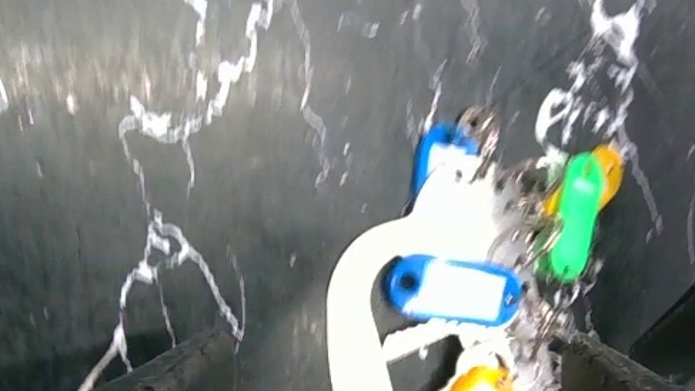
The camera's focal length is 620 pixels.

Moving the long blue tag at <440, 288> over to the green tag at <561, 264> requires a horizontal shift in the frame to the right.
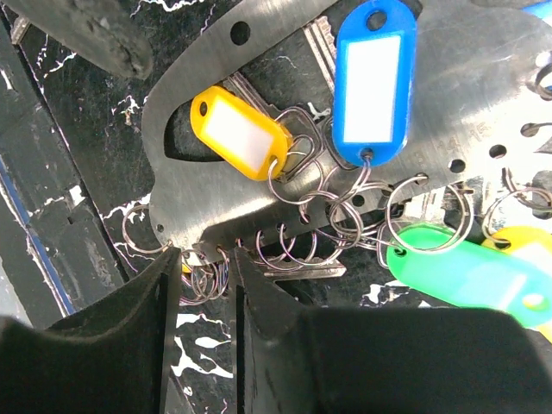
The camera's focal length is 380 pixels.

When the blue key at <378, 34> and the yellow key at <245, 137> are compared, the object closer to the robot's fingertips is the yellow key.
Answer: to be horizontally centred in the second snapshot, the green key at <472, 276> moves left.
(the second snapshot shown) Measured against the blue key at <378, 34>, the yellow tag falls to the right in the image.
